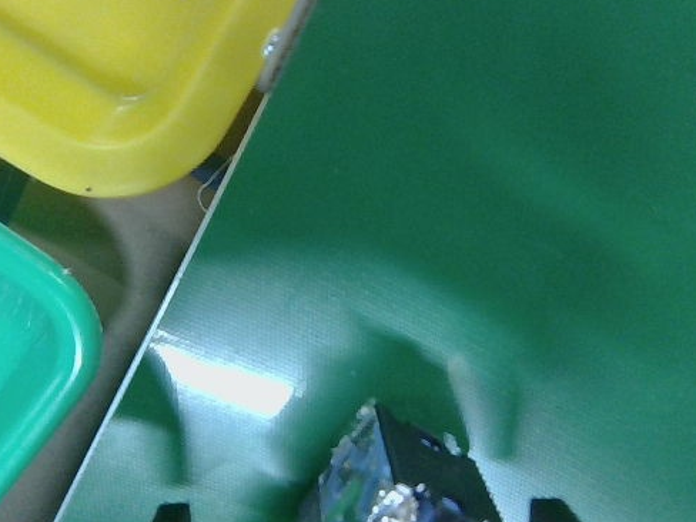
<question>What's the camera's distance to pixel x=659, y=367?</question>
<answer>roughly 15.2 cm</answer>
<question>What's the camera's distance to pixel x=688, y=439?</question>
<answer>roughly 15.7 cm</answer>
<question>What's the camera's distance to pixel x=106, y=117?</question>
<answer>roughly 18.0 cm</answer>
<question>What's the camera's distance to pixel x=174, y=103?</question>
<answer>roughly 16.8 cm</answer>
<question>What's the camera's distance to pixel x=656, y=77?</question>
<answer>roughly 13.6 cm</answer>
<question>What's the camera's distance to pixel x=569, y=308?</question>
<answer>roughly 14.7 cm</answer>
